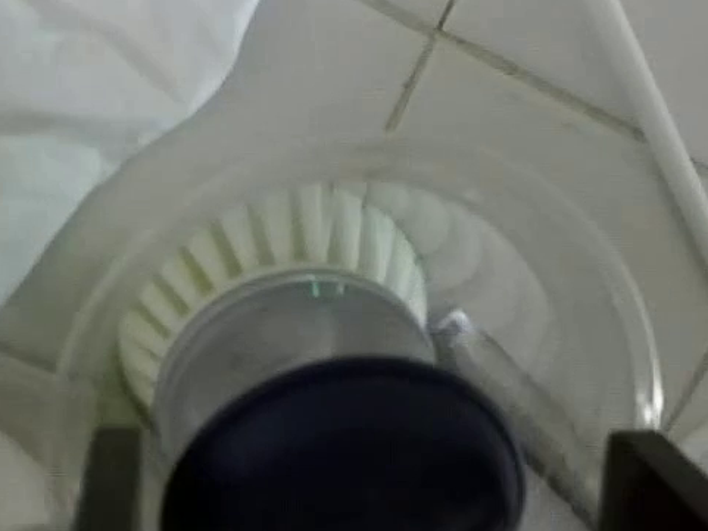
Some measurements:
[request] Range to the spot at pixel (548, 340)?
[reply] 29.4 centimeters
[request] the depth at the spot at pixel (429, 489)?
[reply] 16.9 centimeters
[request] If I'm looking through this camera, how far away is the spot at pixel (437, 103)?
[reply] 27.1 centimeters
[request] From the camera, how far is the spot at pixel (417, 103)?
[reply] 26.9 centimeters
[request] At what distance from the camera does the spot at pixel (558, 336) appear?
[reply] 29.5 centimeters
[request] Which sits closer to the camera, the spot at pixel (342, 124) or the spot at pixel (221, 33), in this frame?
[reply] the spot at pixel (221, 33)
